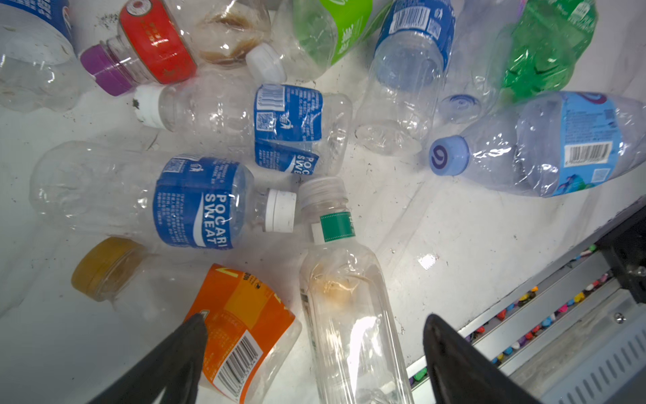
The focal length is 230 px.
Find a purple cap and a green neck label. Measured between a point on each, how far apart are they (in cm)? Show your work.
Purple cap: pixel (97, 62), depth ~ 16.8 cm
Green neck label: pixel (337, 226), depth ~ 17.4 cm
Offset in the image plane ~ 21.2 cm
Depth offset = 17.4 - 16.8 = 0.6 cm
Straight-line distance = sqrt(offset in the image plane**2 + depth offset**2) = sqrt(21.2**2 + 0.6**2) = 21.2 cm
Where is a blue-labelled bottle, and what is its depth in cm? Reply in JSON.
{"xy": [562, 142], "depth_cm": 20.1}
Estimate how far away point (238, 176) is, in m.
0.157
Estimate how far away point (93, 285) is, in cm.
14.7
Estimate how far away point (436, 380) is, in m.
0.087
